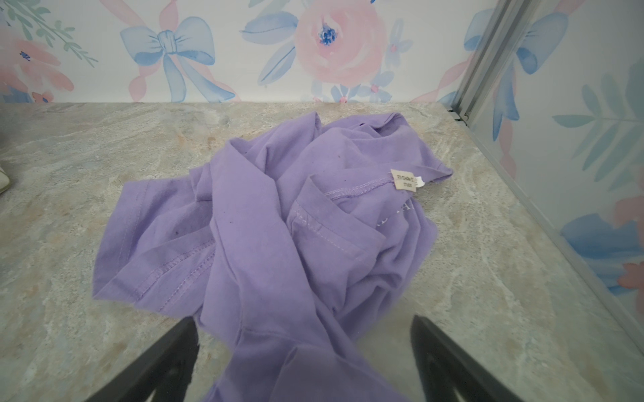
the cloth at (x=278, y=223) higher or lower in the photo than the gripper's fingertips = higher
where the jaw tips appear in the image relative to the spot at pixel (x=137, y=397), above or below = above
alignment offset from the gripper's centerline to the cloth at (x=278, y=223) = left 1.6 cm / up 0.9 cm
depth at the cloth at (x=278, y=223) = 14.7 cm
